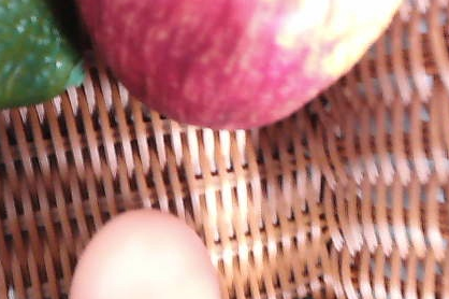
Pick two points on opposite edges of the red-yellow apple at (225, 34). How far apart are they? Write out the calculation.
Physical size ~ 6.0 cm
Edges: (90, 34), (380, 34)
Size in pixels = 380 - 90 = 290 px
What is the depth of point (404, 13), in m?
0.12
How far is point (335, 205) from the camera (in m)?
0.16
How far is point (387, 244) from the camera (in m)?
0.14
